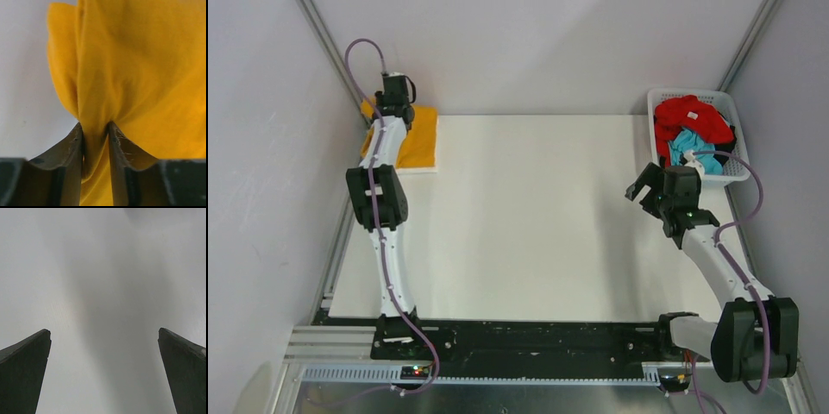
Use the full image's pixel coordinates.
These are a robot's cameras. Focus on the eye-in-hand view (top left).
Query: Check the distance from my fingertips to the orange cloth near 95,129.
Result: 1.8 centimetres, roughly.
